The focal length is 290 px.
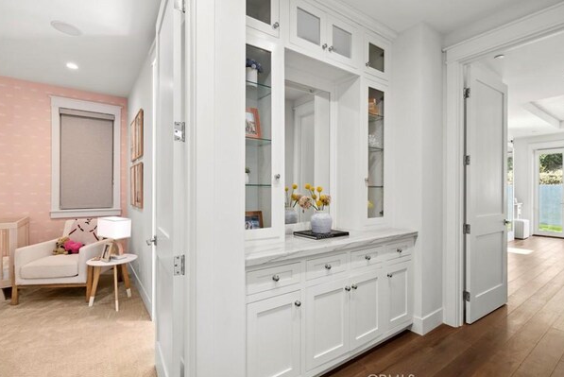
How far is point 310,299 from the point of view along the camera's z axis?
179 centimetres

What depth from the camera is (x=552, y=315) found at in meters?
2.81

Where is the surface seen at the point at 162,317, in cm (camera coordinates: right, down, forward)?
(-71, 78, 178)

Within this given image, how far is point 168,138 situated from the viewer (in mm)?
1602

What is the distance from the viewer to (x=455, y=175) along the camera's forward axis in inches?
104

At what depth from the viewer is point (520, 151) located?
25.6 feet

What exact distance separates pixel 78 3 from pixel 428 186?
3.27m

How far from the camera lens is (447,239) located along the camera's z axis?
105 inches

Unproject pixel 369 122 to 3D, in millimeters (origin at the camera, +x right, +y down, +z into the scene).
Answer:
(779, -584, 2561)

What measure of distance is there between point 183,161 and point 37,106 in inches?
163

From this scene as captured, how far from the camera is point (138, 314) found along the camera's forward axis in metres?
3.00

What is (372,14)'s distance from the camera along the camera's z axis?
237cm

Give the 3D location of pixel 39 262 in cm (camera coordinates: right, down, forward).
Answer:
(-269, 82, 333)

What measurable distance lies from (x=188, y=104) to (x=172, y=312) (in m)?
0.99

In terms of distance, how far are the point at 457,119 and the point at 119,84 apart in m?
4.25

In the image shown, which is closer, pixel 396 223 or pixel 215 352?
pixel 215 352

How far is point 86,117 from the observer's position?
450 centimetres

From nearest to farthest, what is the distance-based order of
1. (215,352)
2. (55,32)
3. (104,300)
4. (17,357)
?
(215,352) < (17,357) < (55,32) < (104,300)

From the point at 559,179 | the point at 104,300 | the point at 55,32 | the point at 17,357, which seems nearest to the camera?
the point at 17,357

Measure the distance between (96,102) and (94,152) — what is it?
2.50 ft

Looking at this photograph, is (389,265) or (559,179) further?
(559,179)

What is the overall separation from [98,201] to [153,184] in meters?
2.34

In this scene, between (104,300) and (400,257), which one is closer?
(400,257)
